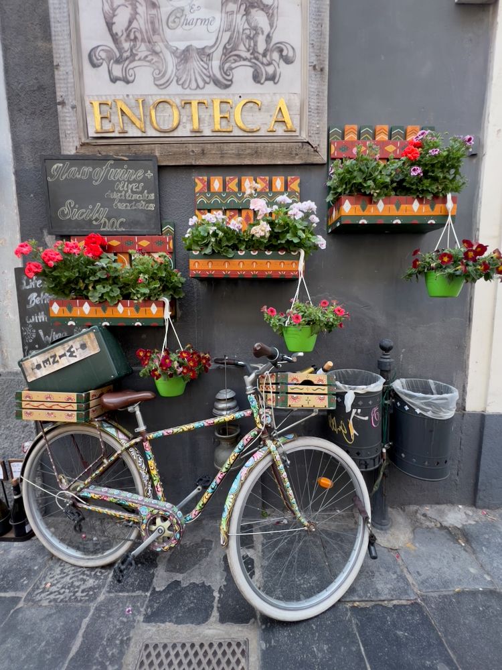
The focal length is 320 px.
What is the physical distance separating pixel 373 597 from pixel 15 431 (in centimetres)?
323

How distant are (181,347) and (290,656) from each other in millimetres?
2131

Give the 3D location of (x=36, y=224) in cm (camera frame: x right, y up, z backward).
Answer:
(-186, 96, -278)

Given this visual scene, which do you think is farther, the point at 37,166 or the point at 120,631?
the point at 37,166

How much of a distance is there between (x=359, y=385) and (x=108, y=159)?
110 inches

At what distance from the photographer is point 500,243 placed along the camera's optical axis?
2715 millimetres

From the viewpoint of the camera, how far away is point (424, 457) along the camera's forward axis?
252 centimetres

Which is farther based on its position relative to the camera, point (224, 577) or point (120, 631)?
point (224, 577)

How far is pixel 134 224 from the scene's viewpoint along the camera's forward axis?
8.99 feet

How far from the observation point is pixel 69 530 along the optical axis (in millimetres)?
2830

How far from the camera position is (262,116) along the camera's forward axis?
265cm

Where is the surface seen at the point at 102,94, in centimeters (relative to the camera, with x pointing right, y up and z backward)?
(-123, 198, -265)

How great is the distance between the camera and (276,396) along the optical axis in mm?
2127

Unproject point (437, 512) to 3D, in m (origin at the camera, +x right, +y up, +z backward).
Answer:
(1.71, -1.63, -2.95)

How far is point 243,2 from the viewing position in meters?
2.54

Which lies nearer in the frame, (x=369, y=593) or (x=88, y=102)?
(x=369, y=593)

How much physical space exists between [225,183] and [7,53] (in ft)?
6.80

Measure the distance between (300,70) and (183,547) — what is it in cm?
401

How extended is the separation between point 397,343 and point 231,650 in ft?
8.16

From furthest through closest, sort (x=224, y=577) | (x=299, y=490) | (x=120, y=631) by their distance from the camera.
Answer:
(x=299, y=490)
(x=224, y=577)
(x=120, y=631)

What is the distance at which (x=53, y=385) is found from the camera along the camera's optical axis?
237 cm

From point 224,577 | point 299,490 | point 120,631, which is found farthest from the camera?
point 299,490

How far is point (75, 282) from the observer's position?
2414mm
